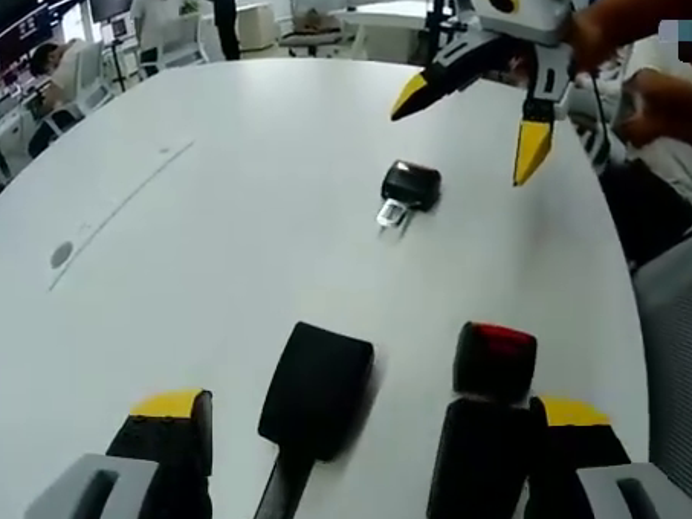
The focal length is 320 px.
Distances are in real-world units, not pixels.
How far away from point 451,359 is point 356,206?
0.171m

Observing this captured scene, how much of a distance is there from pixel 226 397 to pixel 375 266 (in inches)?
6.00

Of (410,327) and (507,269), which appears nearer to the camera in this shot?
(410,327)

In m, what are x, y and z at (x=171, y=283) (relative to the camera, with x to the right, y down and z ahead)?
(-0.155, 0.022, 0.257)

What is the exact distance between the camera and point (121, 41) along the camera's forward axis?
8.372 ft

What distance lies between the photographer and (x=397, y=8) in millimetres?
1891

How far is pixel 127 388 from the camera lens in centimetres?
19.1

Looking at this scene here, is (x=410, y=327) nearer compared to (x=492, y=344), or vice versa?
(x=492, y=344)

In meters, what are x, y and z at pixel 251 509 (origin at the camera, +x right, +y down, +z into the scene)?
(-0.058, 0.148, 0.144)

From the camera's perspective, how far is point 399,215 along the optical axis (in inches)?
11.48

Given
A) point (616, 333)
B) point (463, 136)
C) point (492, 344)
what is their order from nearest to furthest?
point (492, 344) < point (616, 333) < point (463, 136)

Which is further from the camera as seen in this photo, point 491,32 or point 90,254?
point 90,254

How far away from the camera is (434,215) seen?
29.9cm

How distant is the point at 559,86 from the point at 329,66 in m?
0.609

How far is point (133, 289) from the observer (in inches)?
9.97

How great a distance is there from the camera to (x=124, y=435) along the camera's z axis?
6.8cm

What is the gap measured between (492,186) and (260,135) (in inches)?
12.48

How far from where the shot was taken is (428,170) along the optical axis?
0.999 feet

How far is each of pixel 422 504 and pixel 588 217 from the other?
13.27 inches

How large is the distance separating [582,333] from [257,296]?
264mm

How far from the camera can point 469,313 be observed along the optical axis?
228 mm

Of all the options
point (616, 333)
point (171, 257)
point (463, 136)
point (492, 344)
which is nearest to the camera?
point (492, 344)

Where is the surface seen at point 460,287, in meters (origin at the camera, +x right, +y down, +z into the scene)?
(0.090, 0.023, 0.244)
